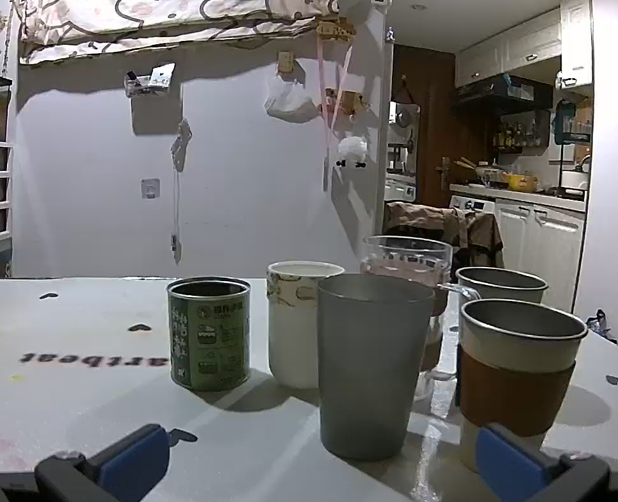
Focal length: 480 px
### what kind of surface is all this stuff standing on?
It's all on a white tabletop with some dark printed marks and lettering on it.

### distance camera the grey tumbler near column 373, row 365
The grey tumbler near column 373, row 365 sits about 0.271 m away.

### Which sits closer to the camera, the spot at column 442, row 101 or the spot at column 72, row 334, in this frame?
The spot at column 72, row 334 is closest.

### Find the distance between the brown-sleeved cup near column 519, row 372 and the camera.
The brown-sleeved cup near column 519, row 372 sits about 0.243 m away.

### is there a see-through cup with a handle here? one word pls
Yes

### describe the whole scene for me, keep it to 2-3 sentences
Several cups and a green tin stand close together on a white table, with the gripper's blue-padded fingers at the bottom edge. Behind them is a pale wall with a patterned fabric blind at the top and a few things hanging on it. On the right, an opening looks into a kitchen with white cabinets and a dark range hood.

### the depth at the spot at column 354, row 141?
The spot at column 354, row 141 sits about 1.290 m away.

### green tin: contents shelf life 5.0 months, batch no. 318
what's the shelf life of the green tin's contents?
5.0 months

